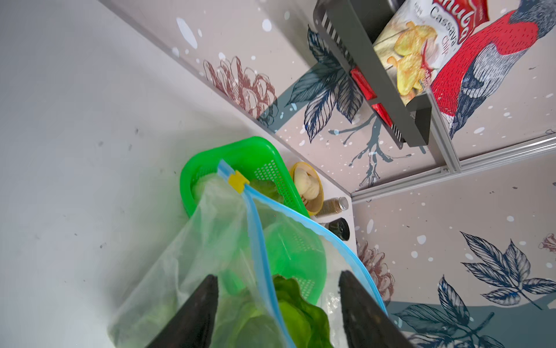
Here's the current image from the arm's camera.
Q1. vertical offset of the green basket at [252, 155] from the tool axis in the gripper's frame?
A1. down by 10.4 cm

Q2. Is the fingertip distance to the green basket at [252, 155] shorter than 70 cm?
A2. yep

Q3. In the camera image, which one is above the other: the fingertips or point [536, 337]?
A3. the fingertips

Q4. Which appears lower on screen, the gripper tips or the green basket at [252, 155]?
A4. the gripper tips

